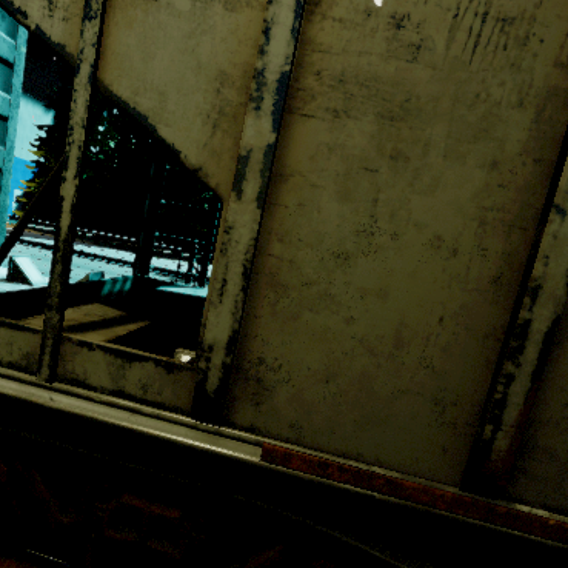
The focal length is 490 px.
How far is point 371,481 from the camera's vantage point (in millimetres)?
2098

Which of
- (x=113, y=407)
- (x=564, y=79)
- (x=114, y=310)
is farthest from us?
(x=114, y=310)

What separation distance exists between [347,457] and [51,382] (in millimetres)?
1385

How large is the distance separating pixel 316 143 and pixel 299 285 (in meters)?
0.57

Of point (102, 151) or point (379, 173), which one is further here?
point (102, 151)

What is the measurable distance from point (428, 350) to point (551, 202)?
26.7 inches

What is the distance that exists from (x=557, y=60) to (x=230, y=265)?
54.4 inches

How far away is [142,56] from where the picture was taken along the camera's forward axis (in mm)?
2076

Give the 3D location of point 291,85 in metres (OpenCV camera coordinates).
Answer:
(0.01, -0.78, 2.05)

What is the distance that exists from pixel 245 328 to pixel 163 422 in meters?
0.59

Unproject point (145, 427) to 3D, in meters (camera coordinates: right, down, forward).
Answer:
(-0.65, 0.67, 2.18)

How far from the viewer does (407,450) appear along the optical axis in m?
2.11

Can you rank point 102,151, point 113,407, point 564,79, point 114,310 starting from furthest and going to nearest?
point 102,151 → point 114,310 → point 113,407 → point 564,79

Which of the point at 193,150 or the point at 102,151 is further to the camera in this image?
the point at 102,151

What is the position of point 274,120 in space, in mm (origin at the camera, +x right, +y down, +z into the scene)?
(-51, -625, 1979)

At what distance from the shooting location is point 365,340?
6.85 feet

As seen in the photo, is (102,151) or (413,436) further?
(102,151)

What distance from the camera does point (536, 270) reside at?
6.41 ft

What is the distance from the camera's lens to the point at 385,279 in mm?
2069

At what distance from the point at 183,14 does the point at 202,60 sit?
7.8 inches

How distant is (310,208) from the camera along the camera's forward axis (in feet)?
6.79

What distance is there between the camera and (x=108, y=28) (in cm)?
208

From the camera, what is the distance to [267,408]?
2135 mm
